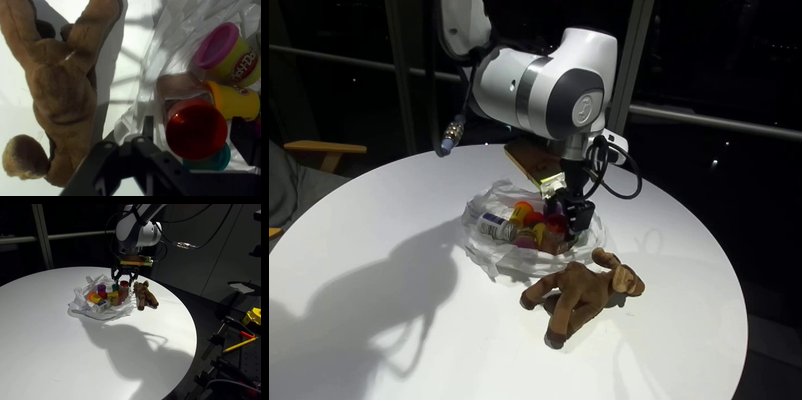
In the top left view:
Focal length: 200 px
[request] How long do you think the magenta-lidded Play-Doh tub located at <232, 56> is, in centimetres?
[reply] 6.8 centimeters.
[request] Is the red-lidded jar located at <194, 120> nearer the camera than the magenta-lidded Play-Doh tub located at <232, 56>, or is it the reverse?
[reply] The red-lidded jar.
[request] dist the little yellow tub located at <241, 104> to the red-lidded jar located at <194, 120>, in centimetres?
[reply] 8.6 centimeters.
